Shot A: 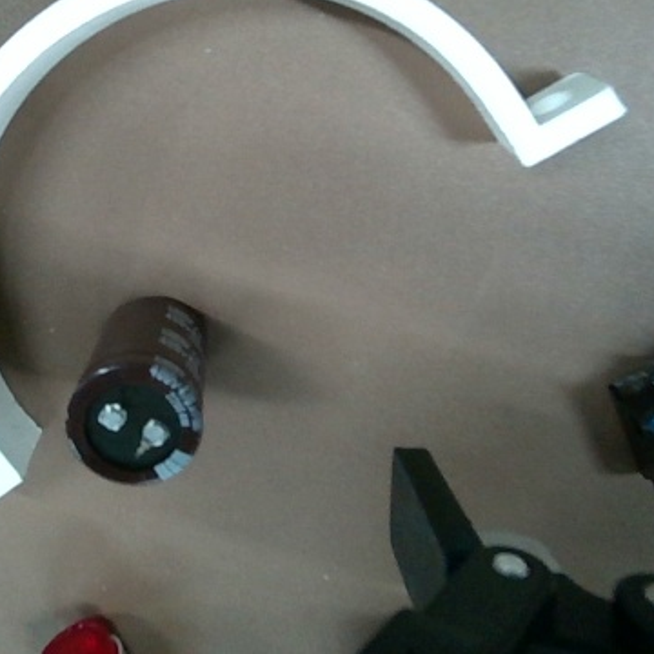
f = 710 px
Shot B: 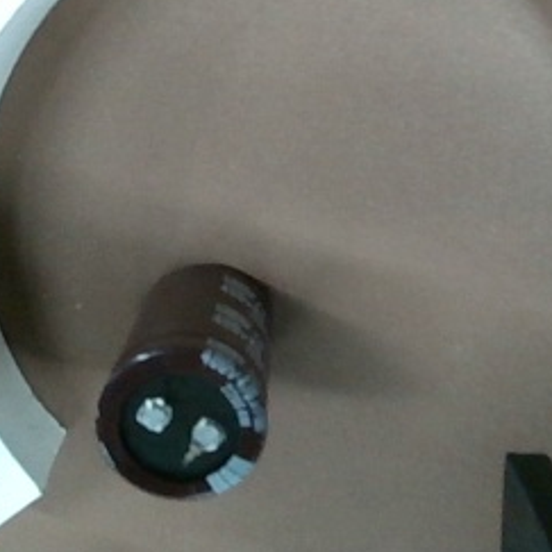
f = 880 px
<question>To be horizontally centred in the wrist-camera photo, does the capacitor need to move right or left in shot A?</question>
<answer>right</answer>
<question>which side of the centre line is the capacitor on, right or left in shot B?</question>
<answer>left</answer>
